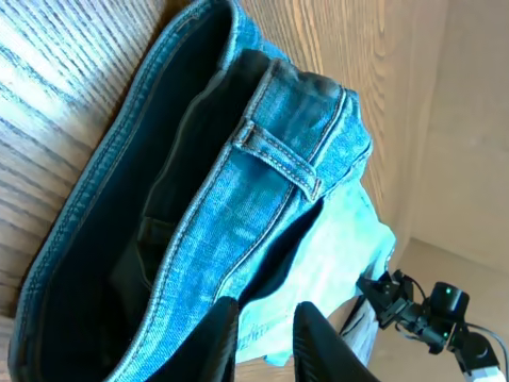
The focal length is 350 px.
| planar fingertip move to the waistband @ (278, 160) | right: 0.5 centimeters, then up: 2.0 centimeters |
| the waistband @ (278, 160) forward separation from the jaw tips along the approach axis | 6.5 centimeters |
